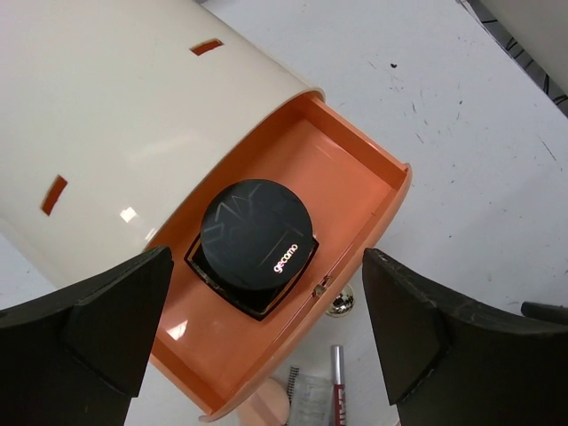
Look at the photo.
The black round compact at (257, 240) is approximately 0.06 m in width.
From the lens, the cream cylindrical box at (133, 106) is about 0.17 m away.
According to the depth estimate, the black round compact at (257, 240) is 0.19 m from the camera.
